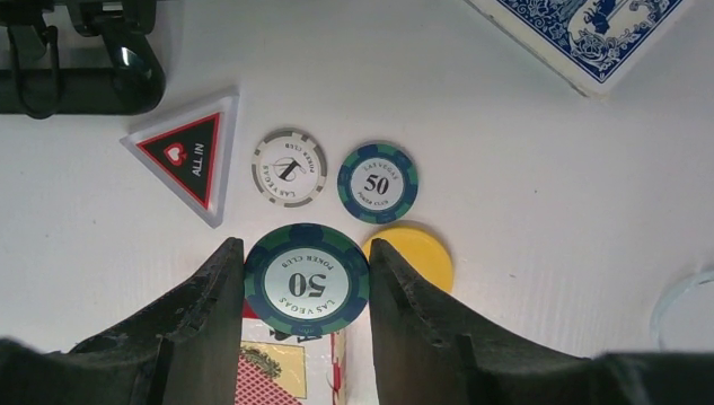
The depth of the point at (320, 186) is 249 mm.
The estimated distance from the point at (485, 358) to the point at (435, 213) is 181 mm.
Checking the point at (485, 358) against the point at (93, 52), the farther from the camera turns out to be the point at (93, 52).
The camera is separated from the point at (435, 213) by 246 mm.
From where the picture was taken, the point at (3, 223) is about 288 mm away.
Between the point at (182, 237) and the point at (547, 126), the object deeper in the scene is the point at (182, 237).
